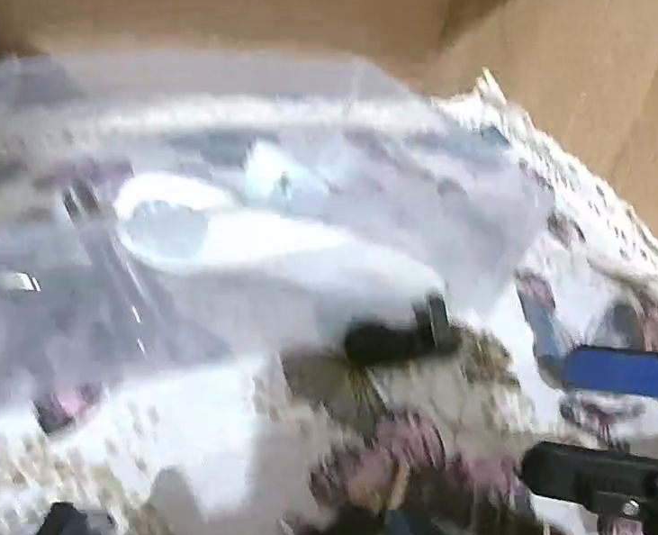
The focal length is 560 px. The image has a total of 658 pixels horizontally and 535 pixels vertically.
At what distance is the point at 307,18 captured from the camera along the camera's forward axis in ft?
1.481

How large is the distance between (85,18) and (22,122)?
0.128 meters

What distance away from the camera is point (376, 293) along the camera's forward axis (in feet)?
0.738

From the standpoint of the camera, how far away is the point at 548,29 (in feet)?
1.435

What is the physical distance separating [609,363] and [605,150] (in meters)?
0.283

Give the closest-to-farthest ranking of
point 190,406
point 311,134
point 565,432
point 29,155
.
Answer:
point 190,406, point 565,432, point 29,155, point 311,134

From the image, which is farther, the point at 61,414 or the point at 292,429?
the point at 292,429

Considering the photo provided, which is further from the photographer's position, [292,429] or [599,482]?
[292,429]

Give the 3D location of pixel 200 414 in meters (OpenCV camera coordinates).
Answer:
(-0.044, 0.050, 0.182)

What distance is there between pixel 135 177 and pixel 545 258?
0.865 feet

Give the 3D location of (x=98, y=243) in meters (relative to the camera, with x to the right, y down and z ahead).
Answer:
(-0.061, -0.008, 0.139)

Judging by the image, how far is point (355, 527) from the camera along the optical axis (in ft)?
0.532

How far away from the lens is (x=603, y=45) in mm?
399

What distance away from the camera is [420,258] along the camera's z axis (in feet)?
0.734

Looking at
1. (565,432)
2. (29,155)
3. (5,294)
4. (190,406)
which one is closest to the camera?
(5,294)

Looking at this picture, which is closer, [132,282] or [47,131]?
[132,282]

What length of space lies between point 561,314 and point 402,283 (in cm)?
13.6

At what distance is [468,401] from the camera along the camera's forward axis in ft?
0.749

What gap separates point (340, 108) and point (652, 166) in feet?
0.829

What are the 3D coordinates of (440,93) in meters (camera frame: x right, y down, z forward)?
(0.120, -0.185, 0.557)

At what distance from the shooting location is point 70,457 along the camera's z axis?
15.2 centimetres

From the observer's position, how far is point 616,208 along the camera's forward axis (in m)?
0.418

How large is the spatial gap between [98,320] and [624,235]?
41.0 centimetres
